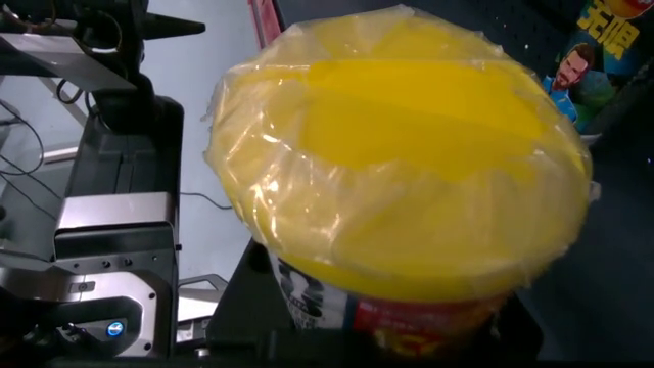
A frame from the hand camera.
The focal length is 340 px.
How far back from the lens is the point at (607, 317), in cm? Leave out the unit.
22.5
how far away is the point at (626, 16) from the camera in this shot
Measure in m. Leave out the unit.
0.199
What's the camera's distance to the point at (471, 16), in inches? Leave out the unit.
17.8
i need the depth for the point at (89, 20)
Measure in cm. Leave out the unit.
39.7
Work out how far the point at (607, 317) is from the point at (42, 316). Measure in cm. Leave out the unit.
54.3
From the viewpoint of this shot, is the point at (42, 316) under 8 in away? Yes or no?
no
